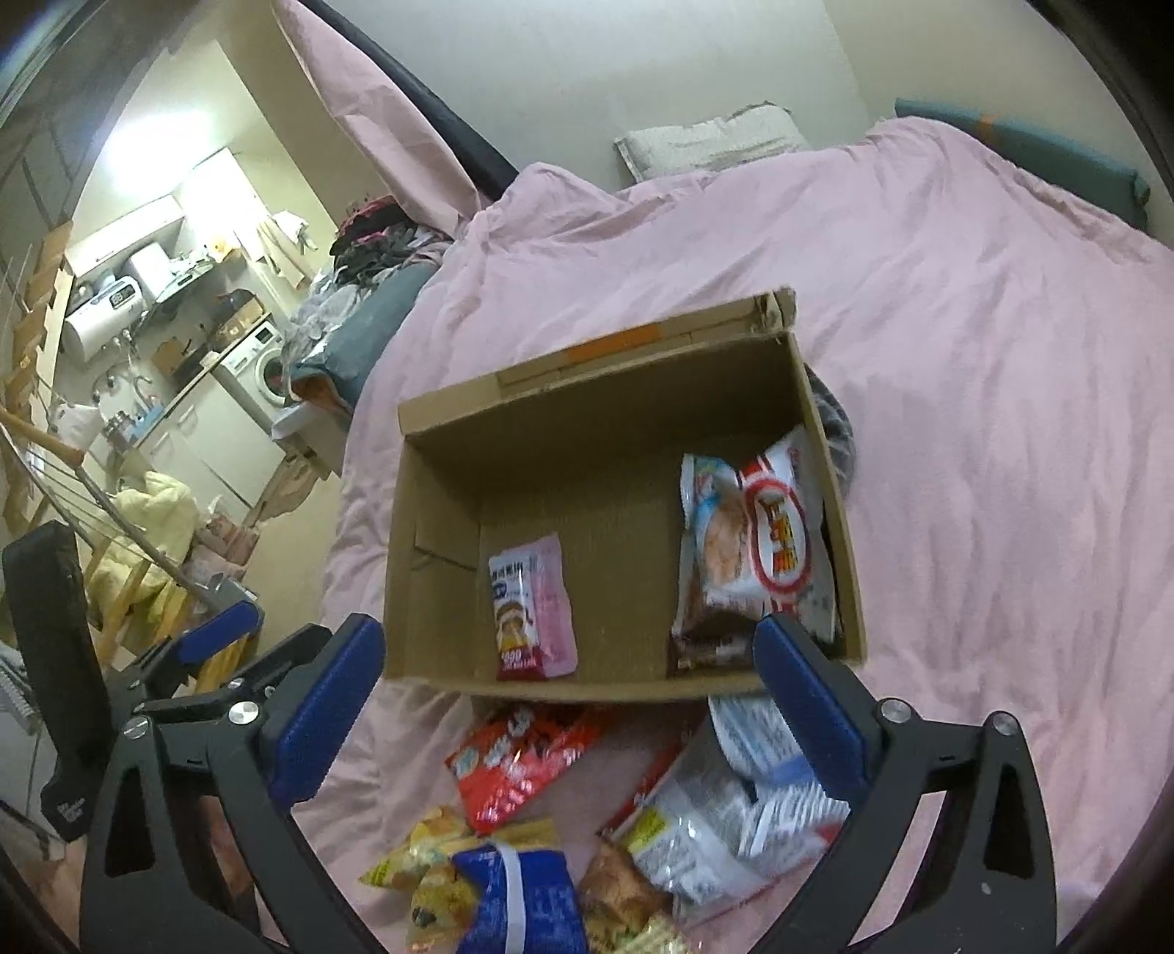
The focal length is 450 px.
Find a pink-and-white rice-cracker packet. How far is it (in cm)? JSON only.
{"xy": [533, 606], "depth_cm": 33.1}
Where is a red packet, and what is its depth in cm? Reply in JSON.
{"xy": [525, 756], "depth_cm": 21.7}
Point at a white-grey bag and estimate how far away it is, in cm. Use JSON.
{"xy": [734, 800], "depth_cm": 17.0}
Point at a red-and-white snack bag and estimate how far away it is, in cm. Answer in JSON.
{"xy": [756, 544], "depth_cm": 23.3}
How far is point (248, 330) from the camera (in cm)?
227.9
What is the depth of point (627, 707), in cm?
26.9
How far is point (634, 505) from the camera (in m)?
0.338
